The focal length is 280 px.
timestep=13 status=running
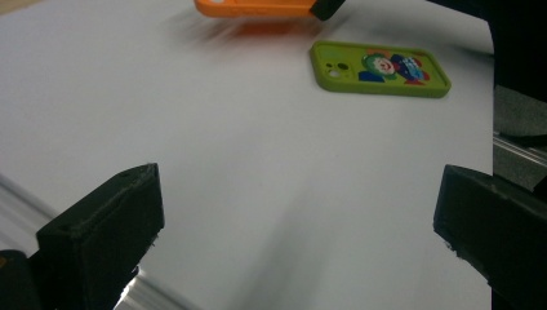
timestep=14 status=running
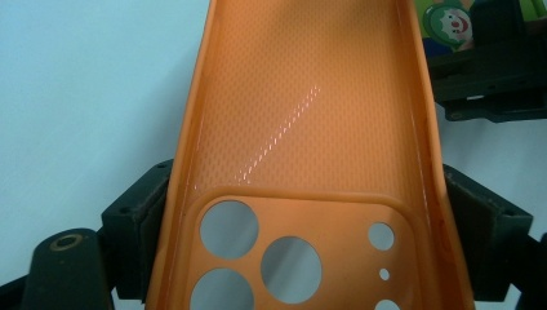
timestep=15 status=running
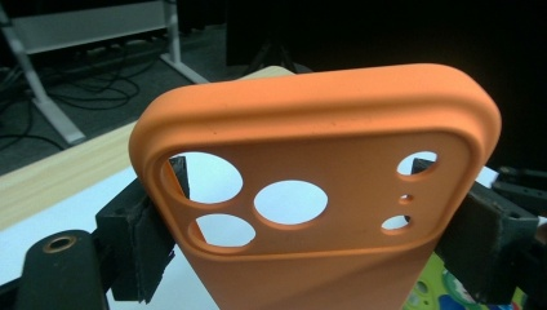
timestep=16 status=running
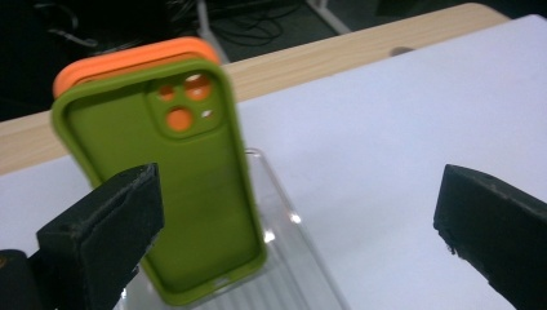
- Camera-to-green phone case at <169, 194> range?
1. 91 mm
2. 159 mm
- 2.
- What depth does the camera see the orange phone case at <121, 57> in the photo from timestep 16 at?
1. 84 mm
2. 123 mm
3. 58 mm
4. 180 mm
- 2.
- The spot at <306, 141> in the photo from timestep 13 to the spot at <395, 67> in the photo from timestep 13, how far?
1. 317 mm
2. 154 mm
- 2.
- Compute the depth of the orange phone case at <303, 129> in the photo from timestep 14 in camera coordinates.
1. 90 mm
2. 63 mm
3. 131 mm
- 1.
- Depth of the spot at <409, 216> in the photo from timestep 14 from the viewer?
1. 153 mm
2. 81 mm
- 2.
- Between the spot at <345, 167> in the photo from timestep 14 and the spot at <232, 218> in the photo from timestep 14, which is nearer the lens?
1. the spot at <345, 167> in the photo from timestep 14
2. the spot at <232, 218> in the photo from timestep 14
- 1.
